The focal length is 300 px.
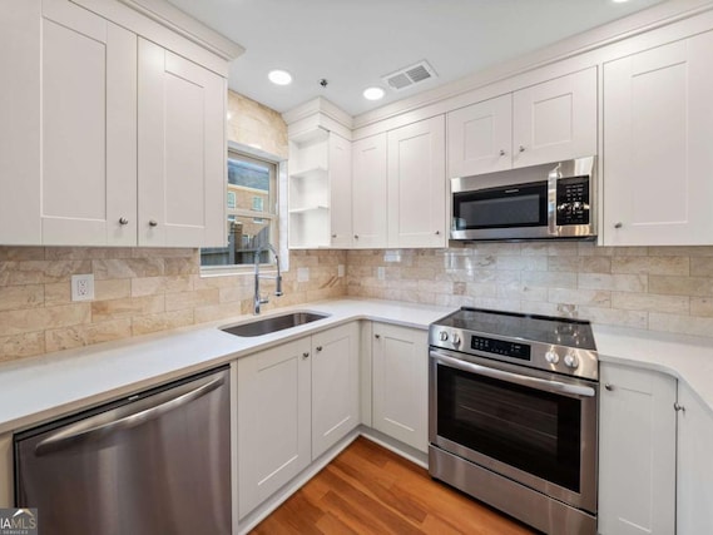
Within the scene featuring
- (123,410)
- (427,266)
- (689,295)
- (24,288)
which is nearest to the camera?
(123,410)

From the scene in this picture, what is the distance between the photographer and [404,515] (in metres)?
1.60

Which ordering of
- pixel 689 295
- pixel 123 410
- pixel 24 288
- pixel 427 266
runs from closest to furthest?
pixel 123 410 → pixel 24 288 → pixel 689 295 → pixel 427 266

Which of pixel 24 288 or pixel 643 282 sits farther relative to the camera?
pixel 643 282

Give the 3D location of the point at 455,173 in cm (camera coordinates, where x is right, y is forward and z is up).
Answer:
(68, 207, 64)

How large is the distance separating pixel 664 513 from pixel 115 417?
7.07ft

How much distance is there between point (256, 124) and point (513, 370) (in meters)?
2.35

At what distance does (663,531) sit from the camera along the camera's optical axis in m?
1.24

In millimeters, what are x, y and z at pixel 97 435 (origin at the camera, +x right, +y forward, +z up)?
(-848, 996, -549)

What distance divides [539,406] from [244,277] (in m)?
1.96

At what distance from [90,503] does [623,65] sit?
114 inches

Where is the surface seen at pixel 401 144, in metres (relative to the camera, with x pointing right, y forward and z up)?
(0.35, 2.34, 0.95)

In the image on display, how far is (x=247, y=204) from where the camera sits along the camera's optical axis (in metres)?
2.39

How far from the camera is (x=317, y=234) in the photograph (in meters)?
2.57

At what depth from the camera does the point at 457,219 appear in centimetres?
206

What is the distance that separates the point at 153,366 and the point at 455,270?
2034 millimetres

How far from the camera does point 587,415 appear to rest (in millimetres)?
1352

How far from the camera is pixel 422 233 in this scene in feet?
7.34

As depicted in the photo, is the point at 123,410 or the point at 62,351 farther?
the point at 62,351

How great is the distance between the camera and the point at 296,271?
2613 mm

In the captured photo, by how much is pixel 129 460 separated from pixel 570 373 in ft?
5.98

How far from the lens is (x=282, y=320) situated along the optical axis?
2313mm
